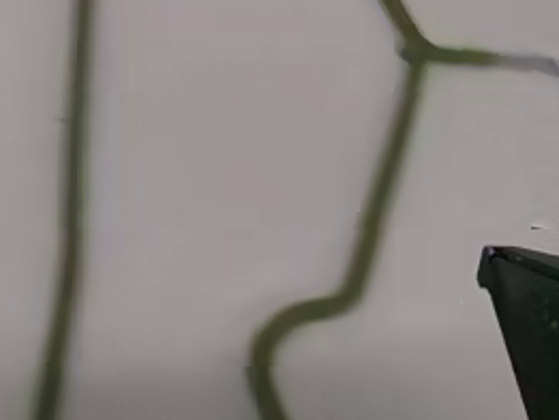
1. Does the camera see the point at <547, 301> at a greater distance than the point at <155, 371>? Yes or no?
no
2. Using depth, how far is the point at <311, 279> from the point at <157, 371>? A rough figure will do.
38 millimetres
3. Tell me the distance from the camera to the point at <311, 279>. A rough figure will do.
175 millimetres
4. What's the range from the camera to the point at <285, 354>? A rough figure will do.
165 millimetres
